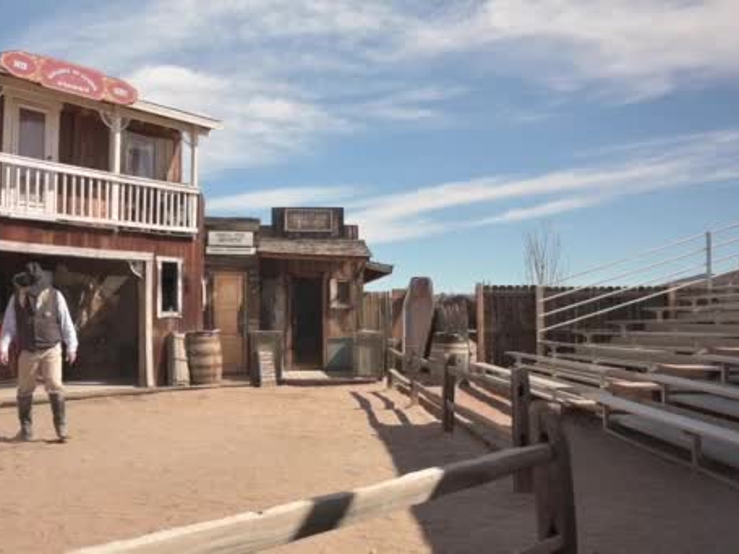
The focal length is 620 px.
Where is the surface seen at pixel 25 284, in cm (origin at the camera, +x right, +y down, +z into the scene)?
(-396, 8, 698)

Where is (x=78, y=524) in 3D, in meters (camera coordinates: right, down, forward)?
(-2.03, 1.73, 4.26)

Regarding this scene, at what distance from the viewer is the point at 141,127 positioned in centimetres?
1324

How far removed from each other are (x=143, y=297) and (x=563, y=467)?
1047 cm

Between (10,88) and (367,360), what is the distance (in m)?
8.69

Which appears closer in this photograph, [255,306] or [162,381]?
[162,381]

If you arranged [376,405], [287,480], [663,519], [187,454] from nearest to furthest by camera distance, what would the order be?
[663,519] → [287,480] → [187,454] → [376,405]

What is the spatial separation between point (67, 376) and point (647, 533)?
1183 cm

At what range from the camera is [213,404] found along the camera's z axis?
10309 millimetres

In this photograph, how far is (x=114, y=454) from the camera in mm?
6469

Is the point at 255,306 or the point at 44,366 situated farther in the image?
the point at 255,306

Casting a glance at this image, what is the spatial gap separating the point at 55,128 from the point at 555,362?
10158 millimetres

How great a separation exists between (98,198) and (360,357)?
20.6 ft

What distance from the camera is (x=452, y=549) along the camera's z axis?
3.90m

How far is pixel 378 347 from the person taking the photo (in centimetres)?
1359

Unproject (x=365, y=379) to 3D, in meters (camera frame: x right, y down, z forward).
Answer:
(-0.10, 2.24, 13.59)

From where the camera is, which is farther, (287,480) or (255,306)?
(255,306)

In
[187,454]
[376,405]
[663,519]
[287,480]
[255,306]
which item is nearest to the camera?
[663,519]

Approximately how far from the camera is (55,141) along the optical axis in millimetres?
11850

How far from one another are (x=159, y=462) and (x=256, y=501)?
1798 millimetres

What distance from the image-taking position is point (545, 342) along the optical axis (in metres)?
12.2

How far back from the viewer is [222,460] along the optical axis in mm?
6299

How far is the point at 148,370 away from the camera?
460 inches
